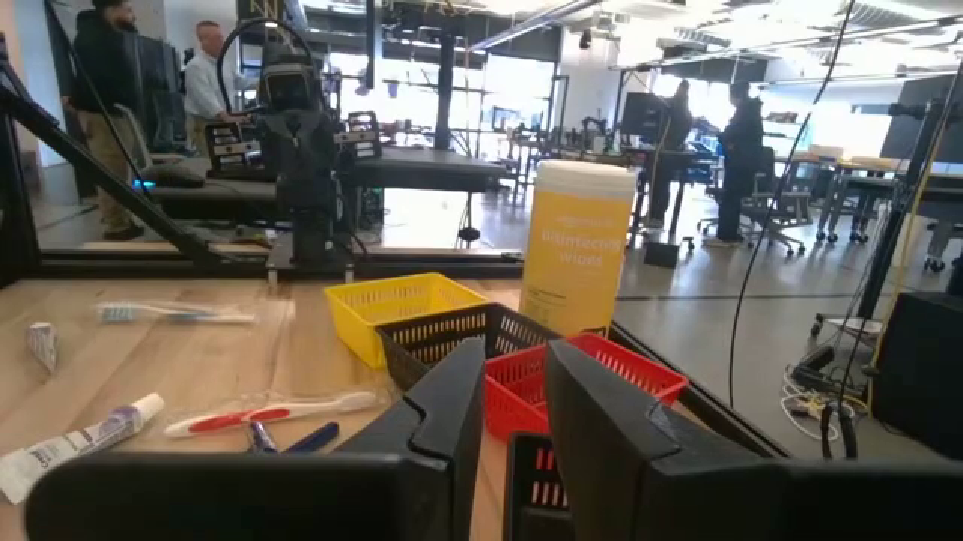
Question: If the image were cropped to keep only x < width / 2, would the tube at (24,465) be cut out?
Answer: No.

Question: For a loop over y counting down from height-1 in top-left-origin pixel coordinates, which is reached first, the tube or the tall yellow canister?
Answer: The tube.

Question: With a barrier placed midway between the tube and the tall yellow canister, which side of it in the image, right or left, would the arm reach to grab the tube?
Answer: Left.

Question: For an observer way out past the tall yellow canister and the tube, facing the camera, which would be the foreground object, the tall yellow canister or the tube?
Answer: The tall yellow canister.

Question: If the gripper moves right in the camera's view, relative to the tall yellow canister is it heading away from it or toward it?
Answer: Toward it.

